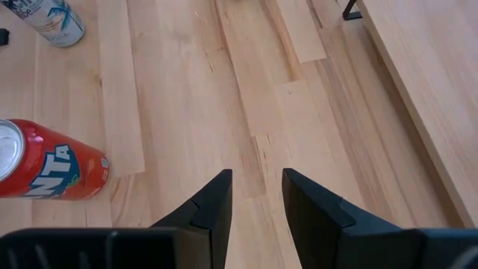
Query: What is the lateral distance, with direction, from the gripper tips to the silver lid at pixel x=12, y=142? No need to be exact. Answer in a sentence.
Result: The lateral offset of the silver lid at pixel x=12, y=142 from the gripper fingertips is 18cm left.
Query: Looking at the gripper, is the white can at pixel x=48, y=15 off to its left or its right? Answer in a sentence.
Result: Measured against the claw, the white can at pixel x=48, y=15 lies left.
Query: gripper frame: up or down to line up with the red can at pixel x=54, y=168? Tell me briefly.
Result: Move the gripper down.
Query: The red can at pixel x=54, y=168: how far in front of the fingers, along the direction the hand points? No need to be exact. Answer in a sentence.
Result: Depth-wise, along the approach, the red can at pixel x=54, y=168 lies in front of the fingers by 9cm.
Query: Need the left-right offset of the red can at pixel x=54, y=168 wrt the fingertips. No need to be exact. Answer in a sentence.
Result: The side-to-side move that centers the gripper on the red can at pixel x=54, y=168 is 17cm left.
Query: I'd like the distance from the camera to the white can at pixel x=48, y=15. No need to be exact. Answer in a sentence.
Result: Seen from the camera, the white can at pixel x=48, y=15 lies at a depth of 30cm.
